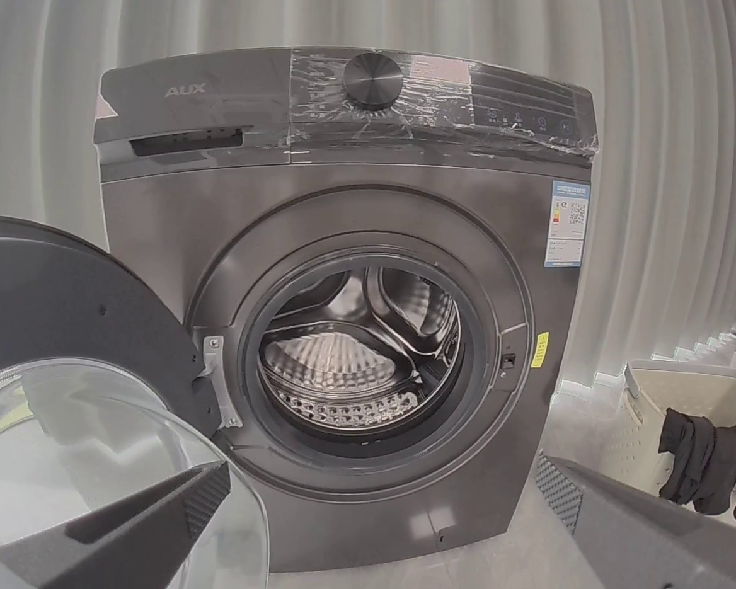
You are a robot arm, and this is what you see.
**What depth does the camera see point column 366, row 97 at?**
28.2 cm

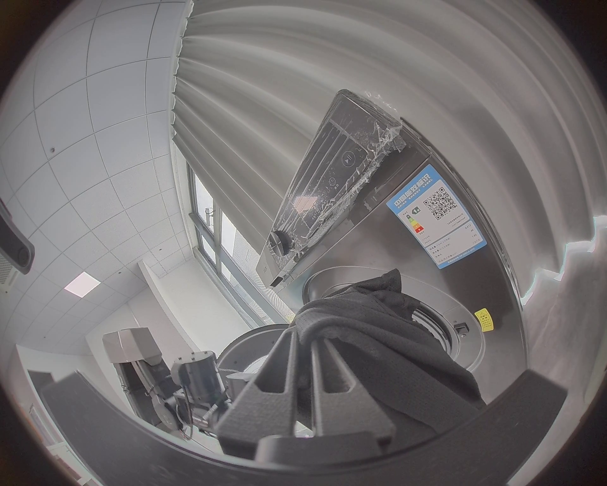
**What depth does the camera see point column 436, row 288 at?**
18.5 cm

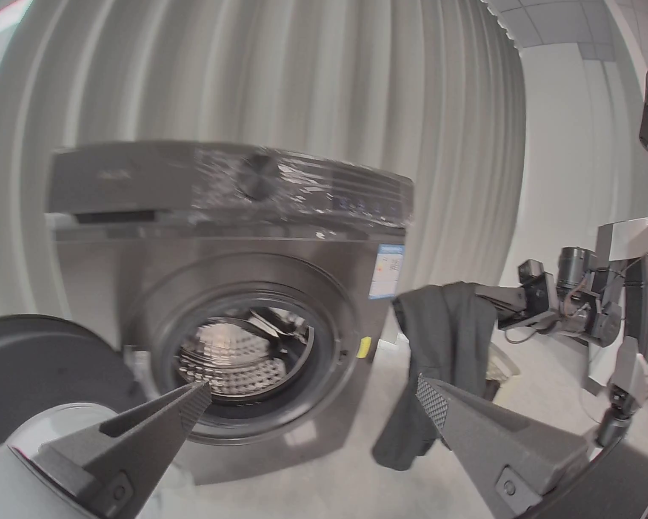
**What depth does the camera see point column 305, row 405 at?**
45.3 cm

